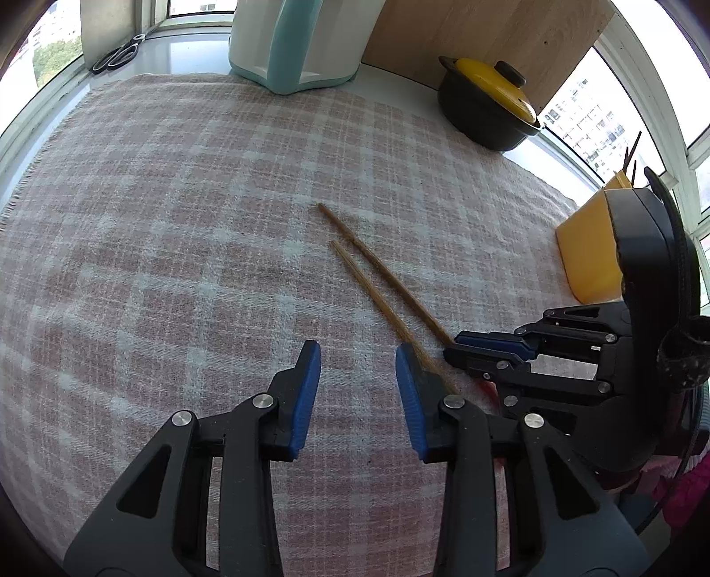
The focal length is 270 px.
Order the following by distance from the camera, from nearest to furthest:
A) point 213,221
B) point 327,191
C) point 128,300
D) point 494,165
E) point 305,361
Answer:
point 305,361 → point 128,300 → point 213,221 → point 327,191 → point 494,165

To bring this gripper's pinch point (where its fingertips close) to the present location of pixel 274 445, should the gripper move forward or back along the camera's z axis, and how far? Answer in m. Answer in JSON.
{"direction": "back", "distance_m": 0.067}

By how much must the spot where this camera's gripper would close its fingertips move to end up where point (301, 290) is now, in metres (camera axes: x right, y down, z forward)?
(-0.033, -0.028, 0.034)

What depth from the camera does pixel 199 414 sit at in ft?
0.384

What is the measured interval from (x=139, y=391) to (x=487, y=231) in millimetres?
309

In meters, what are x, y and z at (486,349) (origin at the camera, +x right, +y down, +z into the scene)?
(0.079, 0.042, 0.150)

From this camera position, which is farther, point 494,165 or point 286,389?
point 494,165

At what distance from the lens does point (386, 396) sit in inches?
6.13

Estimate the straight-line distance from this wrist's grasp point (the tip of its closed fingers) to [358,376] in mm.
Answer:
33

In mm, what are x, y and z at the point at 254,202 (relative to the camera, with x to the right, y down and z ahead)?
(-71, -54, 177)

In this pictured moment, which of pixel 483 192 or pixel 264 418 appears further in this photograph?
pixel 483 192

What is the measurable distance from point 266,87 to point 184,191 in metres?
0.165

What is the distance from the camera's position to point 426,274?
0.657 feet

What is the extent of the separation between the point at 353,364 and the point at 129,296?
0.146 metres

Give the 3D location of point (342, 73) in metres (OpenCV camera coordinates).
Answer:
(-0.016, -0.241, 0.254)

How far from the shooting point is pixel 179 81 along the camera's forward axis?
20.6 centimetres

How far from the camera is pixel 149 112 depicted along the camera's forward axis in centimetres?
17.8

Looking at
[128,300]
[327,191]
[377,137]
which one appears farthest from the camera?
[377,137]

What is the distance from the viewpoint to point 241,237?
0.165 metres

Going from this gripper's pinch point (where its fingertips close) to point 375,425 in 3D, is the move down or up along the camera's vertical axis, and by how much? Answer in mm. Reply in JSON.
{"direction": "down", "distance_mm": 51}

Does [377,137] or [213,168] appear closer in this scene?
[213,168]

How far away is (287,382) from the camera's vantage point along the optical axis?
0.088 metres

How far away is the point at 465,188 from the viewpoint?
264 mm

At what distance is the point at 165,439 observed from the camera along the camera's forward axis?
0.175ft

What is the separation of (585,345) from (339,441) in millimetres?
154

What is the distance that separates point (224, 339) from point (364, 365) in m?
0.083

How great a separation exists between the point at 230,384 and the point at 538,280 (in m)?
0.296
